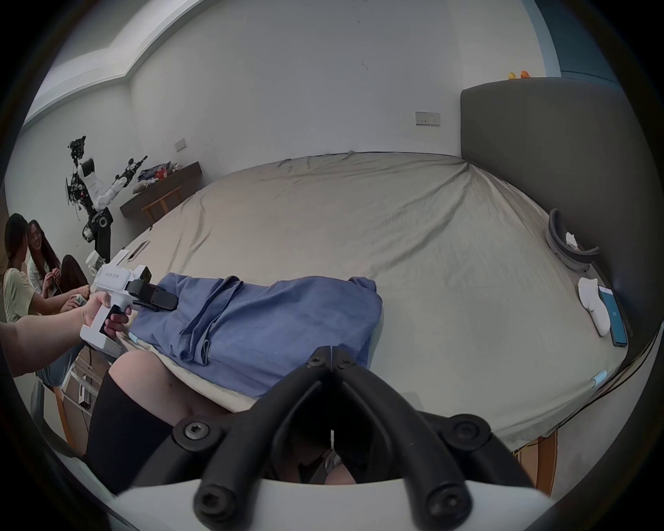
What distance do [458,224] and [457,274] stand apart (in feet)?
0.581

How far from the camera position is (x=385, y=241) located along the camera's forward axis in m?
0.372

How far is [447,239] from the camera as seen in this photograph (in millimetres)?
351

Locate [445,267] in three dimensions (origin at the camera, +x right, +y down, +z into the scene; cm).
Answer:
(19.2, 0.2, 29.5)

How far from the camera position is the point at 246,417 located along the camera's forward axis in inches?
1.90

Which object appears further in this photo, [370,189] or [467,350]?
[370,189]

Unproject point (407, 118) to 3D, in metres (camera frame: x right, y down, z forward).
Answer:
(0.509, -0.990, 1.009)

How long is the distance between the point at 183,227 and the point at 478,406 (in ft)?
3.248

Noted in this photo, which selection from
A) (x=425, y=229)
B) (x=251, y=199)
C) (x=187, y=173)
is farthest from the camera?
(x=187, y=173)

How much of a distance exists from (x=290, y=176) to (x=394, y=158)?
0.582 m

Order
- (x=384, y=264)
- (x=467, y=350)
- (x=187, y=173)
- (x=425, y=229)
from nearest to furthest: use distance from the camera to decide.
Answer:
(x=467, y=350) → (x=384, y=264) → (x=425, y=229) → (x=187, y=173)

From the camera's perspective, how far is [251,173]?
1.194 m

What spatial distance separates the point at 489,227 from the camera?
0.362 m

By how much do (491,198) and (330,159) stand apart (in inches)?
36.06

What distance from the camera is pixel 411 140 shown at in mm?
1108

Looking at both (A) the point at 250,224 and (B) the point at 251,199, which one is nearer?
(A) the point at 250,224

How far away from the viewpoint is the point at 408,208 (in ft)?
1.540

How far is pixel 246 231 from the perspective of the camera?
502 mm

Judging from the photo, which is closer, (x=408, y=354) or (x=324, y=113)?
(x=408, y=354)

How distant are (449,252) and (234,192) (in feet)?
3.221

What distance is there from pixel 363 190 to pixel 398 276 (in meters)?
0.400

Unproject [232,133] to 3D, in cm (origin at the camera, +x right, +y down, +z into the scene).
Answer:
(-82.4, -110.1, 124.9)

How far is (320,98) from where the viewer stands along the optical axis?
1021mm
